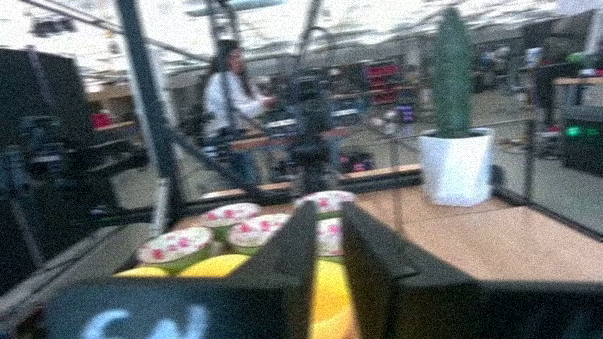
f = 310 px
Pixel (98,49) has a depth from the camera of 3.7 metres.
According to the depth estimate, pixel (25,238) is 1.9 metres from the camera.
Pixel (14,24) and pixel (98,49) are 0.8 metres apart.
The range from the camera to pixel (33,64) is 2.1 metres.
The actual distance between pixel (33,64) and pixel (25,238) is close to 1.2 metres.
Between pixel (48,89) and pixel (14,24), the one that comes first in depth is pixel (48,89).
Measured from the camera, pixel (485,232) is 0.5 metres away.
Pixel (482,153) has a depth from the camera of 0.6 metres.
